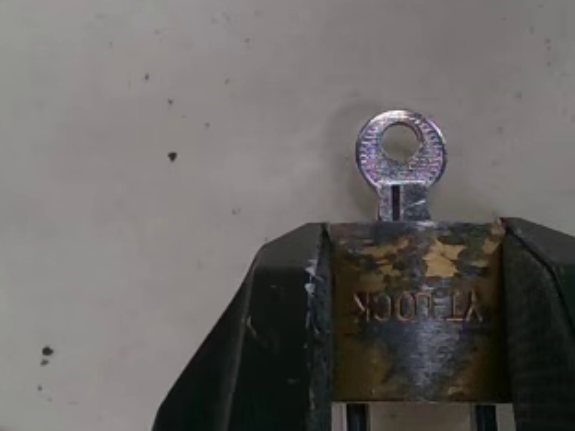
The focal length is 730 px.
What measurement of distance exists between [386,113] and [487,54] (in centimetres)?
1.7

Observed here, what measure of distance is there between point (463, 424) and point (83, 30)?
79 mm

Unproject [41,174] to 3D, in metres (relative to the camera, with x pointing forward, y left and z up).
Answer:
(0.110, 0.036, 0.006)

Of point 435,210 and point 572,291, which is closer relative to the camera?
point 572,291

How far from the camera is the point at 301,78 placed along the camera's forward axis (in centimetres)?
10.8

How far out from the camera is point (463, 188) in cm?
10.5

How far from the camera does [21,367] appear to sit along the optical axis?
0.11 meters

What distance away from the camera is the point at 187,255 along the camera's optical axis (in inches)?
4.25

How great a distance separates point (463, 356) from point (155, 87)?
0.192ft

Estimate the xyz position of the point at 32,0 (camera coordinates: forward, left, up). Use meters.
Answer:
(0.112, 0.038, 0.033)

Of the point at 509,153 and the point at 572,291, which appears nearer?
the point at 572,291

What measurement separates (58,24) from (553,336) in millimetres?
84

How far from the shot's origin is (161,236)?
108mm

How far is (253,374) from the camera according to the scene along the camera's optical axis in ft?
0.23

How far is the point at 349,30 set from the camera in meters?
0.11

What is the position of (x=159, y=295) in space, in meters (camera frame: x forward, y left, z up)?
(0.108, 0.018, -0.012)

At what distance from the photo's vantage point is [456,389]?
91 millimetres

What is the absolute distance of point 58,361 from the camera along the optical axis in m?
0.11

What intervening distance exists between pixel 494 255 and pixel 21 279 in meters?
0.07

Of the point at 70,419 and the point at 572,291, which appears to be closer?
the point at 572,291
